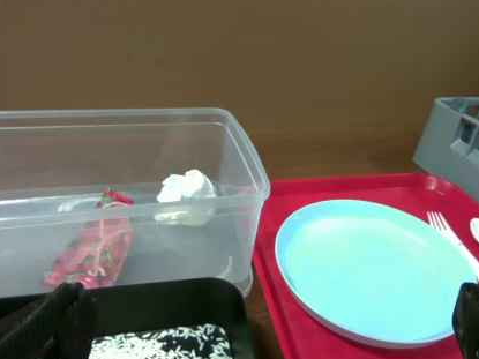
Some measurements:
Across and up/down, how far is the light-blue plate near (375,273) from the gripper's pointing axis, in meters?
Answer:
Right 0.09m, down 0.17m.
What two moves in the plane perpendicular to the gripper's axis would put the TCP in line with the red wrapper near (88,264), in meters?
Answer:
Left 0.13m, down 0.10m.
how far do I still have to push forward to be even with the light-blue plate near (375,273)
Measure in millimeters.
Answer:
204mm.
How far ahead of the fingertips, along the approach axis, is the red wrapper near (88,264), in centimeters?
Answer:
13cm.
